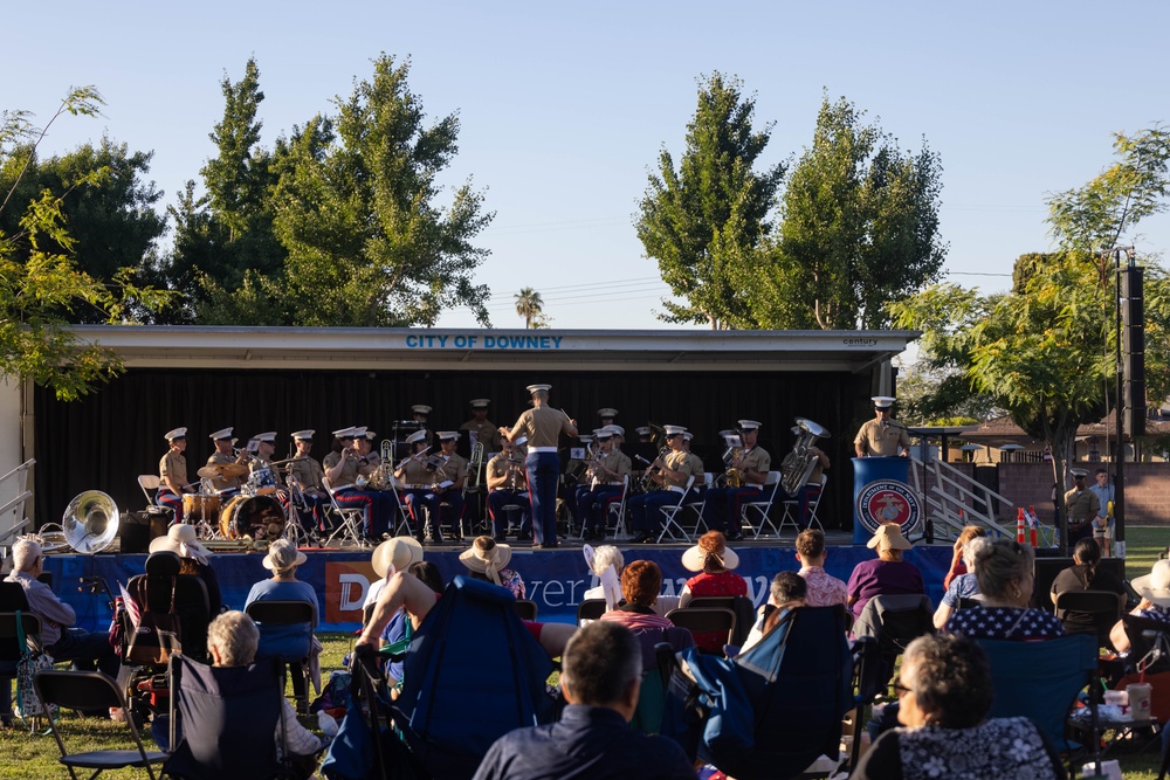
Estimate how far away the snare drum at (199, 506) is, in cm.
1398.8
